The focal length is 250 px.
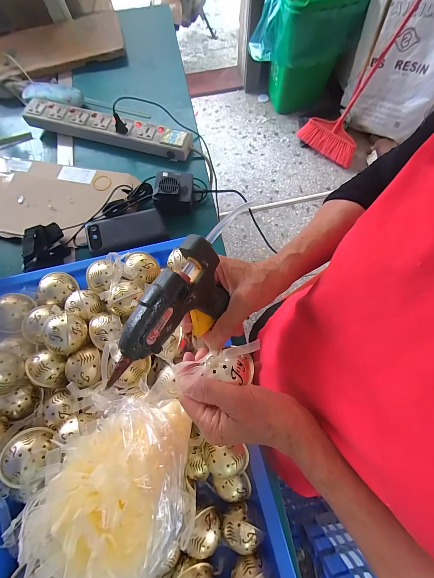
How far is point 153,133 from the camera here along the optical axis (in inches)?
22.60

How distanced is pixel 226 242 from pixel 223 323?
3.797 ft

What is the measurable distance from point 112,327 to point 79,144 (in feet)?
1.64

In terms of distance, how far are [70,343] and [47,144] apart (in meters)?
0.58

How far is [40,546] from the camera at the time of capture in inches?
7.81

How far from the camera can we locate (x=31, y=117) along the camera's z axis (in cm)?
58.7

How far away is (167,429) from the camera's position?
0.27 meters

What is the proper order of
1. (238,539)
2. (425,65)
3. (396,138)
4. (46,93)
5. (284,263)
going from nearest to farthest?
(284,263) → (238,539) → (46,93) → (425,65) → (396,138)

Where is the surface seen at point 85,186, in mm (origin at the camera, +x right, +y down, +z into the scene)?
(-290, -226, 565)

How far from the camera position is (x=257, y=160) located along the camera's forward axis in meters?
1.52

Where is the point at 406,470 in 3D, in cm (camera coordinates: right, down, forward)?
(11.6, 11.2, 15.5)

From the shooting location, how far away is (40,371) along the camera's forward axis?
0.34m

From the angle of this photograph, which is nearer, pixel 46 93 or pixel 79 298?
pixel 79 298

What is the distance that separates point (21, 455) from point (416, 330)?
15.75 inches

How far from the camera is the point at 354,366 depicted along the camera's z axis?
0.19 metres

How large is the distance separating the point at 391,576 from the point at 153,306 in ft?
0.85

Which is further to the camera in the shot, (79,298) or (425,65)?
(425,65)

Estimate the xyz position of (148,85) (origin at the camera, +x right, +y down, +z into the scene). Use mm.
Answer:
(-184, -544, 692)

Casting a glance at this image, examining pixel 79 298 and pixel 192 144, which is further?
pixel 192 144

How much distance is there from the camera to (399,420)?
160mm

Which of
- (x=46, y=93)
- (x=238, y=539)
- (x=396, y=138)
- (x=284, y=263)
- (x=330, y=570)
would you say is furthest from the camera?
(x=396, y=138)

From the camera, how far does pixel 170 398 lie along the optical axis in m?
0.33

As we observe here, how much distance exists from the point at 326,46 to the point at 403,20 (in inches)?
12.41
